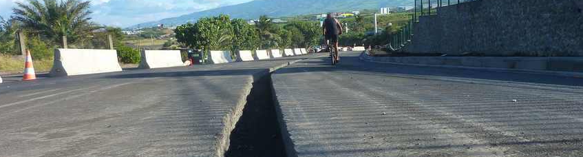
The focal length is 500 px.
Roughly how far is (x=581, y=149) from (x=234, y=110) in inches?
130

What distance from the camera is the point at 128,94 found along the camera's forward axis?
7.61m

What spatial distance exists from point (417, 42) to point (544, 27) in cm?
1421

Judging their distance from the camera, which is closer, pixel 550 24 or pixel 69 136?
pixel 69 136

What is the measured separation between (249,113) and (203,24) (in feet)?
237

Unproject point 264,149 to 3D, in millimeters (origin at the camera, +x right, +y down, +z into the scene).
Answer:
(-213, 568, 4016)

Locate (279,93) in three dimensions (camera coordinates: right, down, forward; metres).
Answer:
(-0.17, 0.20, 6.88)

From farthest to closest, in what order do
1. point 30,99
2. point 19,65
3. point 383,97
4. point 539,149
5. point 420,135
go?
1. point 19,65
2. point 30,99
3. point 383,97
4. point 420,135
5. point 539,149

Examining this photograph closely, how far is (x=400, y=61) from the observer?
18698 millimetres

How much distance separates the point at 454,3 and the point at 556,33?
27.7 feet

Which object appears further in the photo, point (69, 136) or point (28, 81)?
point (28, 81)

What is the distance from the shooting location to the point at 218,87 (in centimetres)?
857

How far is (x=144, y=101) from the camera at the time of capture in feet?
21.4

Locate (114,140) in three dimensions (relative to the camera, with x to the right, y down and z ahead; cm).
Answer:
(-132, 46, 378)

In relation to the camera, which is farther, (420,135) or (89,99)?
(89,99)

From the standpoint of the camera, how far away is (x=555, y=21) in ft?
39.8

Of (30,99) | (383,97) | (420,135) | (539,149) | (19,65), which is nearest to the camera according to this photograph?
(539,149)

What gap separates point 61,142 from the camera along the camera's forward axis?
3761mm

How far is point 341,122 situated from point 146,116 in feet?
6.66

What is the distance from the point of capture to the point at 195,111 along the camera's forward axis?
5.27 m

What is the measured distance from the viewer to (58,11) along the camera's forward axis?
42.5 meters

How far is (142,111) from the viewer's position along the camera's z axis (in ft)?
17.8

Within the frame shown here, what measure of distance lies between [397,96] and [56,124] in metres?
3.68
